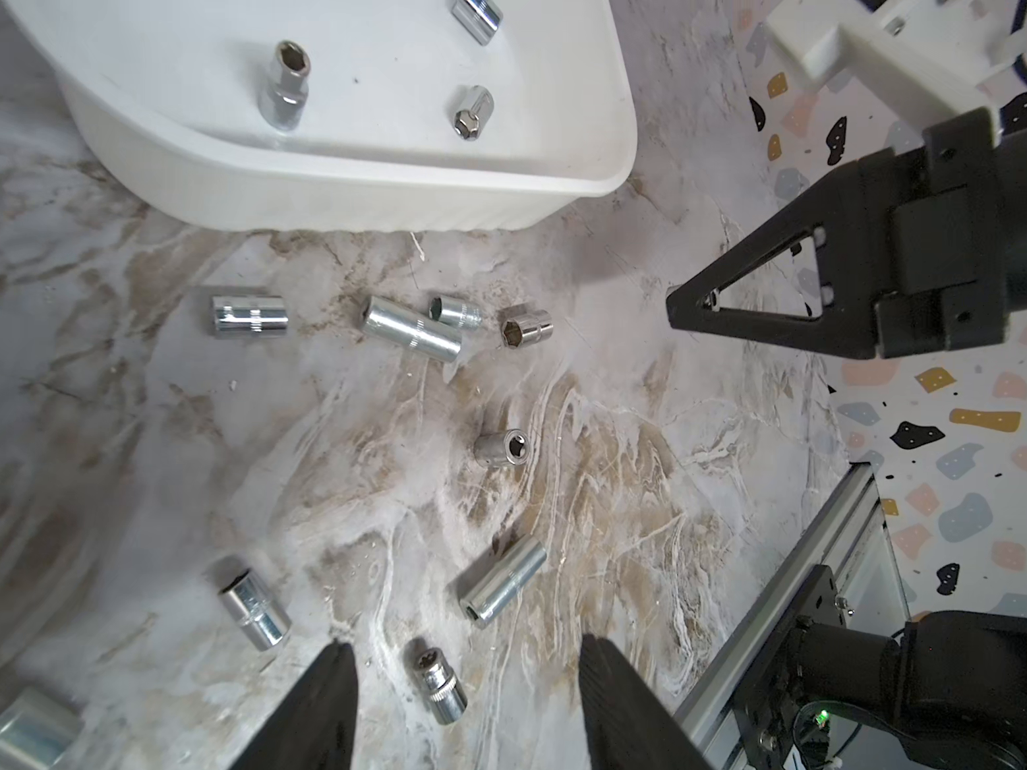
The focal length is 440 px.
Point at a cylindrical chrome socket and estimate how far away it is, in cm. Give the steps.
Location: (524, 558)
Edges: (469, 616), (540, 543)
Span in pixels = √((540 - 469)² + (616 - 543)²) = 102 px
True span ≈ 4.9 cm
Distance from the camera = focal length × true span / span in pixels = 440 × 4.9 / 102 = 21.1 cm
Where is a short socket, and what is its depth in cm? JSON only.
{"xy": [475, 108], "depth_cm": 24.0}
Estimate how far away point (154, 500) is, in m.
0.153
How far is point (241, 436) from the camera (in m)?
0.170
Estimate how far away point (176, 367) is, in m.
0.162
